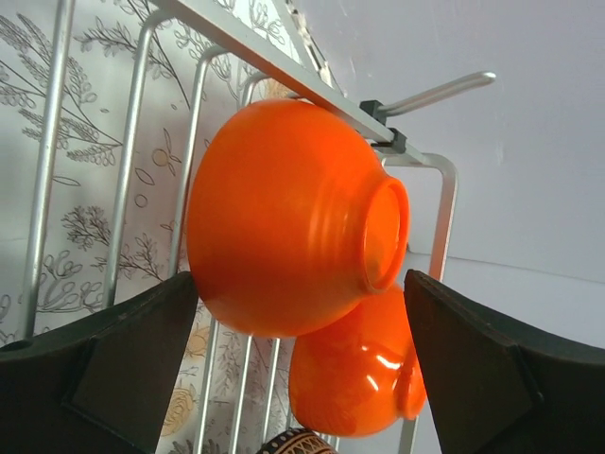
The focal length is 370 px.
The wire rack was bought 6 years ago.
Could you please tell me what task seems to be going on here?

Handling dishes at a rack

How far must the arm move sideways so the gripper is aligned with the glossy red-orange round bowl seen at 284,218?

0.5 cm to the left.

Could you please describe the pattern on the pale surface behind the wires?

It has a print of leafy sprigs and branches.

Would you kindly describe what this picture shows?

Two shiny orange bowls rest in a metal wire rack beside a light wall, with a patterned surface behind the wires and two dark gripper fingers in the foreground.

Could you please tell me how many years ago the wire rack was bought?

The wire rack was bought 6 years ago.

